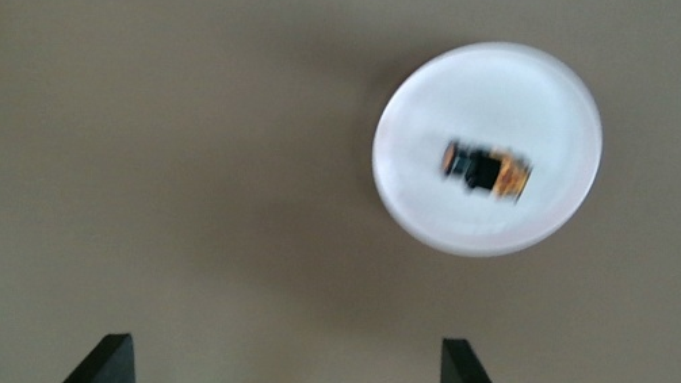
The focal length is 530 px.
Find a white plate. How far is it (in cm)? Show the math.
Location: (508, 96)
Edges: (407, 229), (568, 68)
Size in the image = sqrt((568 - 407)^2 + (229 - 68)^2) = 228 px
Actual size ≈ 18.9 cm
Depth = focal length * actual size / size in the image = 530 * 18.9 / 228 = 43.9 cm
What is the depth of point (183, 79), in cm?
47.1
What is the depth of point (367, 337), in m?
0.539
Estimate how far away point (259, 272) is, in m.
0.530
